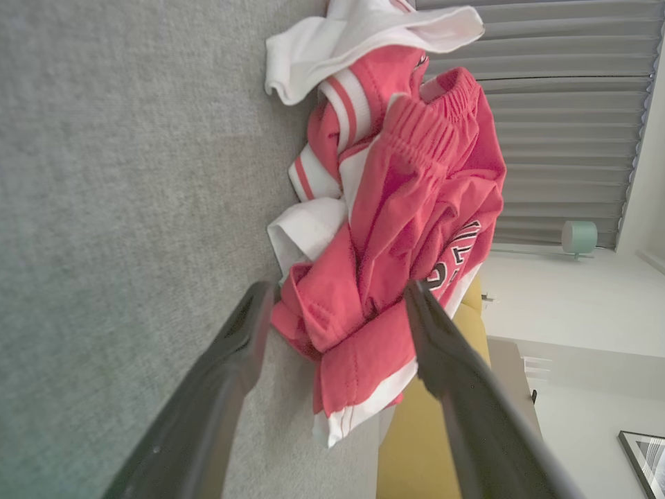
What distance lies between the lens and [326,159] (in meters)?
0.161

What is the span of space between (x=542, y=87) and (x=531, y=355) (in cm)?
245.2

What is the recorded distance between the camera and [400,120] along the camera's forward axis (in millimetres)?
124

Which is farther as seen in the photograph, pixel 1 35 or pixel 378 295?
pixel 378 295

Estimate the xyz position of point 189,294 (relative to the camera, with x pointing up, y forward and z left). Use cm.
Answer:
(-1.6, 11.5, 4.9)

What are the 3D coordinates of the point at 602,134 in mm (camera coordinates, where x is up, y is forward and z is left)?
(1031, 2953, -2403)

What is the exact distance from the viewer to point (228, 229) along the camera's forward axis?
0.131 meters

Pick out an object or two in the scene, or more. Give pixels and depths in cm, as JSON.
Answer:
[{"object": "gathered waistband", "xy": [425, 125], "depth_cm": 12.3}]

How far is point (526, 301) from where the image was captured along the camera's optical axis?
227.8 centimetres

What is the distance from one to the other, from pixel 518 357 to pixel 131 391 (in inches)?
79.53

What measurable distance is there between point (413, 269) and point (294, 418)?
109 mm

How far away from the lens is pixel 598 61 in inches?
110.53

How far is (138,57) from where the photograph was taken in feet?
0.305

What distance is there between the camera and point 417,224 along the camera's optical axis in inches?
6.10

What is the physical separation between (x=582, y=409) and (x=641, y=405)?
32.6 centimetres

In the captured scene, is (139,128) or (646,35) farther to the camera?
(646,35)

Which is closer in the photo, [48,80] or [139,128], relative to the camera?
[48,80]

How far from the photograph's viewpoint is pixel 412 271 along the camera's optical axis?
16.8 centimetres
